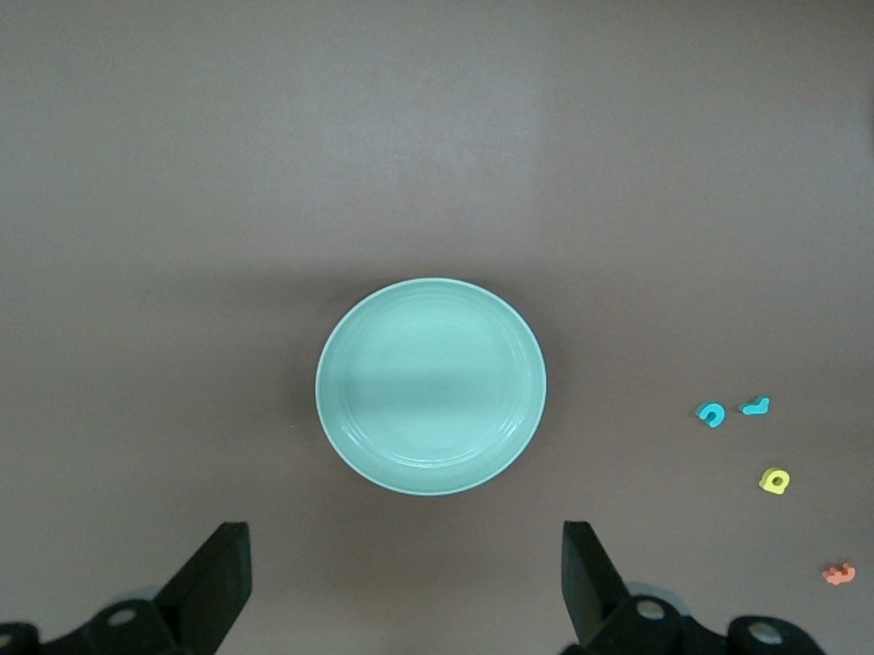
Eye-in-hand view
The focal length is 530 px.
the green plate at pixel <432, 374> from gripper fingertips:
0.312 m
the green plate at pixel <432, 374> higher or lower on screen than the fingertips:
higher
